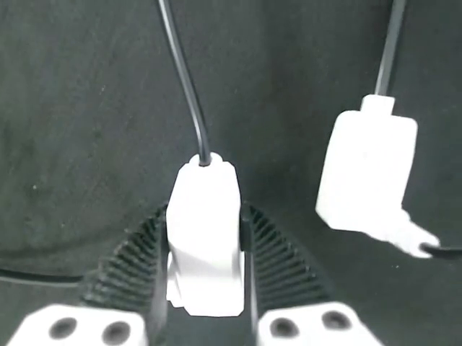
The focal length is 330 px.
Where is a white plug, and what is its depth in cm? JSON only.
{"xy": [205, 249], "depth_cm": 11.0}
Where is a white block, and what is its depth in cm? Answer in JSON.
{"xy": [368, 176], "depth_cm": 12.2}
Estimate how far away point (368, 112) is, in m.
0.123
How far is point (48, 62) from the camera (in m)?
0.137
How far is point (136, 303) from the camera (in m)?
0.082
